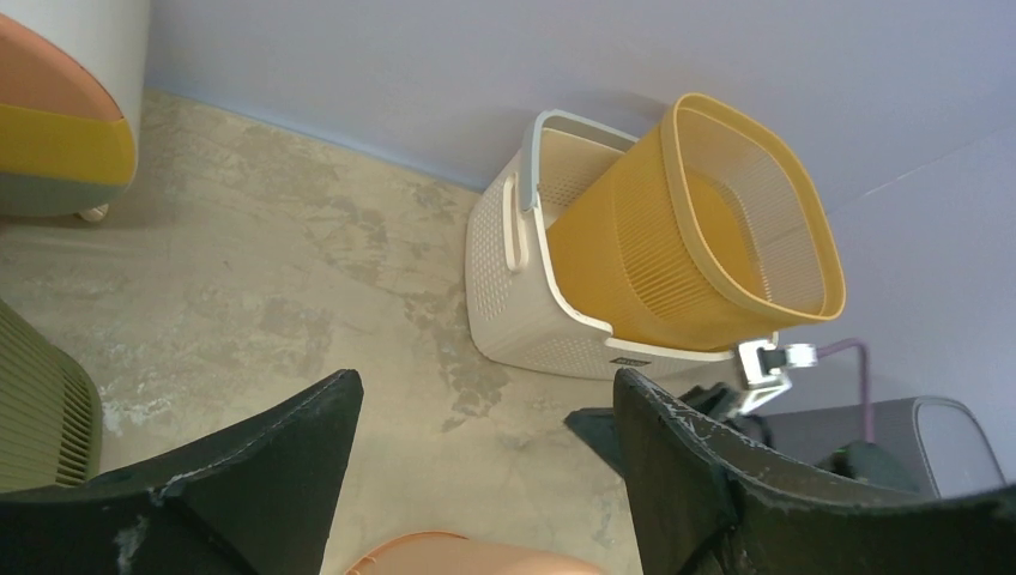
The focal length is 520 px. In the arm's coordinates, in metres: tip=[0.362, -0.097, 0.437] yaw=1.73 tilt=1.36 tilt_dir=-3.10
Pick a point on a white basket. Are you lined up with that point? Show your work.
White basket: pixel (534, 334)
Going straight down, the gripper lands at: (265, 503)
Offset right in the picture: about 0.217 m
Offset up in the picture: about 0.174 m
Picture right, in the arm's axes = (cos(yaw), sin(yaw)) = (cos(1.73), sin(1.73)) = (-0.159, 0.987)
Picture up, in the arm's axes = (-sin(yaw), cos(yaw)) = (-0.987, -0.159)
Move = offset right * picture right + offset up * picture up = 0.217 * (-0.159, 0.987) + 0.174 * (-0.987, -0.159) = (-0.206, 0.187) m
Goal = tip + move = (0.362, -0.097) + (-0.206, 0.187) = (0.156, 0.090) m
Distance to move = sqrt((-0.206)^2 + 0.187^2) = 0.278 m
Lined up (within 0.02 m)? 0.278 >= 0.02, so no
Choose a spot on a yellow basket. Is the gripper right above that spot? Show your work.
Yellow basket: pixel (696, 260)
Going straight down, the gripper lands at: (265, 503)
Offset right in the picture: about 0.274 m
Offset up in the picture: about 0.193 m
Picture right, in the arm's axes = (cos(yaw), sin(yaw)) = (cos(1.73), sin(1.73)) = (-0.159, 0.987)
Picture up, in the arm's axes = (-sin(yaw), cos(yaw)) = (-0.987, -0.159)
Move = offset right * picture right + offset up * picture up = 0.274 * (-0.159, 0.987) + 0.193 * (-0.987, -0.159) = (-0.234, 0.240) m
Goal = tip + move = (0.362, -0.097) + (-0.234, 0.240) = (0.128, 0.143) m
Distance to move = sqrt((-0.234)^2 + 0.240^2) = 0.335 m
Lined up (within 0.02 m)? 0.335 >= 0.02, so no
